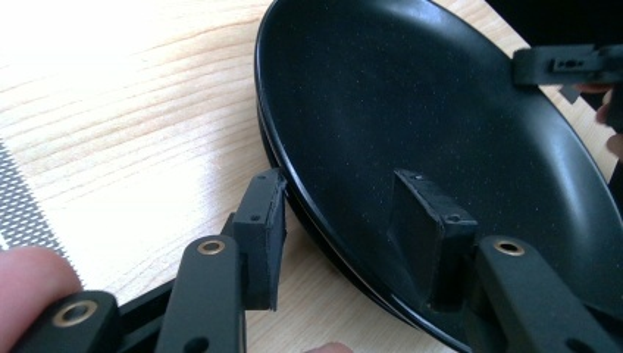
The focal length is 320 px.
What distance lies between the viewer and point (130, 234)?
0.395ft

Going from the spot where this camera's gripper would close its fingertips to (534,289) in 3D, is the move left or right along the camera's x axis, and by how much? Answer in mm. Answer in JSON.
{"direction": "right", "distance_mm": 30}

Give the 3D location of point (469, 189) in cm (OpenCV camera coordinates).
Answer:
(9.4, 0.7, 19.0)

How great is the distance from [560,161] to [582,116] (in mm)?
194

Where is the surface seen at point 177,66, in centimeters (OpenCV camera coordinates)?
(-7.0, -5.7, 16.5)

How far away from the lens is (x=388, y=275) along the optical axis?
0.353ft

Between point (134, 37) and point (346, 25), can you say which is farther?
point (346, 25)

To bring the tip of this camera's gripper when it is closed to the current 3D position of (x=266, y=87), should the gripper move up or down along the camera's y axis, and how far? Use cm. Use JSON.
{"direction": "up", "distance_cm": 4.0}

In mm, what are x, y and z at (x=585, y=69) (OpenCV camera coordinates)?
(171, -67, 198)

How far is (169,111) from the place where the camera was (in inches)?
5.96

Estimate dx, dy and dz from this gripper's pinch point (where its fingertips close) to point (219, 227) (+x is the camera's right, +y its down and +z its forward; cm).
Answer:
(-4.9, 1.4, 2.2)

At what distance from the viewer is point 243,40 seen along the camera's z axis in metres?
0.193

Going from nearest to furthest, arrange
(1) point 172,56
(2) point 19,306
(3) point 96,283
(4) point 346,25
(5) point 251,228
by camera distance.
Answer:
(2) point 19,306
(5) point 251,228
(3) point 96,283
(1) point 172,56
(4) point 346,25

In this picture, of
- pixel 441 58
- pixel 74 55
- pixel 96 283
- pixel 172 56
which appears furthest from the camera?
pixel 441 58

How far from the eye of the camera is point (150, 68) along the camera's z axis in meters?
0.158

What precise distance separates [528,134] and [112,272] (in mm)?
248

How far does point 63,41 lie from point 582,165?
0.979 feet

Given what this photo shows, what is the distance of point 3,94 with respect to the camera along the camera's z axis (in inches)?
4.95

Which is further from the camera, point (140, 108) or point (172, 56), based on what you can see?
point (172, 56)

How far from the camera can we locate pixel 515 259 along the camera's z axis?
0.064 metres

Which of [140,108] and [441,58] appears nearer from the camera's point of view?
[140,108]

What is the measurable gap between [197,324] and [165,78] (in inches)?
5.57

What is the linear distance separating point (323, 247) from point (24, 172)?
0.113 metres

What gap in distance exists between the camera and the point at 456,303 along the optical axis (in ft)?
0.248

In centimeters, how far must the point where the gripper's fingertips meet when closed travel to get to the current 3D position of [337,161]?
4.4

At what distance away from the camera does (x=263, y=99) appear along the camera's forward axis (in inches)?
4.29

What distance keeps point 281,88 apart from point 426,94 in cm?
11.0
